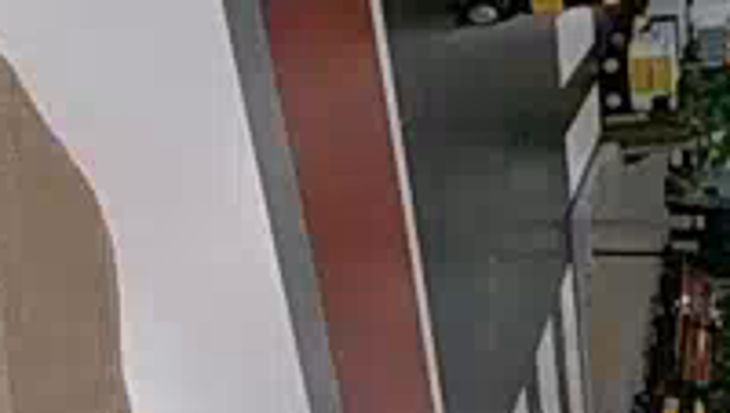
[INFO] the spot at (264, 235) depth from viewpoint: 2 feet
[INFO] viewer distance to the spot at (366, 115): 10 feet
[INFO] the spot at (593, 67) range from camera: 27 feet
